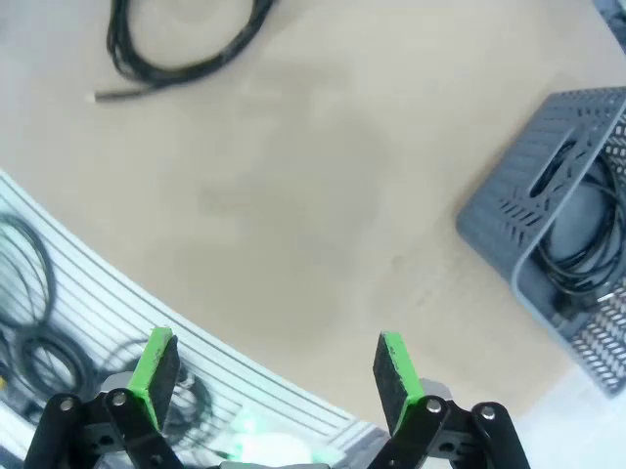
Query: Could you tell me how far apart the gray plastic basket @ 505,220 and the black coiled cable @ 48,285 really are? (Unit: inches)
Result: Roughly 26.0 inches.
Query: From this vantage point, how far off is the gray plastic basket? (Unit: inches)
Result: Maybe 10.3 inches.
